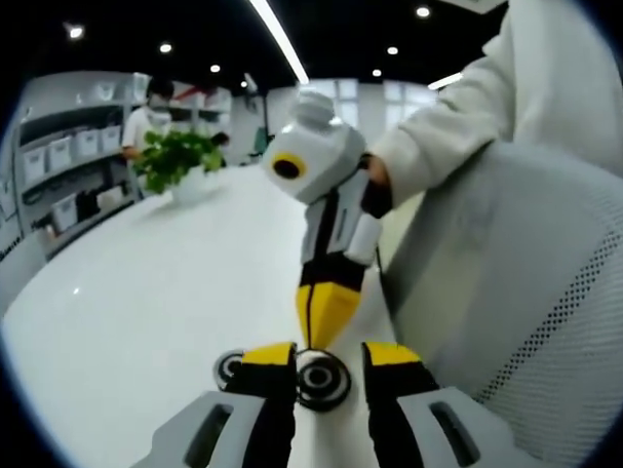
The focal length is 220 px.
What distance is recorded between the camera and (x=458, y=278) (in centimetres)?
15.9

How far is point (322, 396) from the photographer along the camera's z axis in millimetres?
115

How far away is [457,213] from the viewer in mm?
182

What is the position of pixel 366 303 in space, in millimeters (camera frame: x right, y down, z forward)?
(59, 75, 222)

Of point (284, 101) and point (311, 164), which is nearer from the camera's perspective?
point (311, 164)

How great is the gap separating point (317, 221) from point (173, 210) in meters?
0.674

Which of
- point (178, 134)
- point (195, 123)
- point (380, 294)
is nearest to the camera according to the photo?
point (380, 294)

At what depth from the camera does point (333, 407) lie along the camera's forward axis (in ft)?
0.385

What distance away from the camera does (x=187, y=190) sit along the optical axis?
707 millimetres

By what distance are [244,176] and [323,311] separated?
46.80 inches

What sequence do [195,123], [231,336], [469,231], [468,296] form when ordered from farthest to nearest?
[195,123] > [231,336] > [469,231] > [468,296]

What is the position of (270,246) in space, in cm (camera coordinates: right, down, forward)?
(-6.8, 2.1, 35.9)

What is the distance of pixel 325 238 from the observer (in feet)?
0.602

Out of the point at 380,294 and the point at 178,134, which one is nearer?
the point at 380,294

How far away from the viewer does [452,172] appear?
20.1cm

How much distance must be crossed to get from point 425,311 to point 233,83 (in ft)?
18.738

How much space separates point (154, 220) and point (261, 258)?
52.5 cm

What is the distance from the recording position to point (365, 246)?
0.143 m

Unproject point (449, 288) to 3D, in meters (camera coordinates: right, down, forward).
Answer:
(0.124, 0.049, 0.165)

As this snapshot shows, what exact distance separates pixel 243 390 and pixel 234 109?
559.4cm

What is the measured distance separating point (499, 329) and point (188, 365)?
0.257 metres

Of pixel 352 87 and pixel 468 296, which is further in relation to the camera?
pixel 352 87

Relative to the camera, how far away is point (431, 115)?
0.183 meters
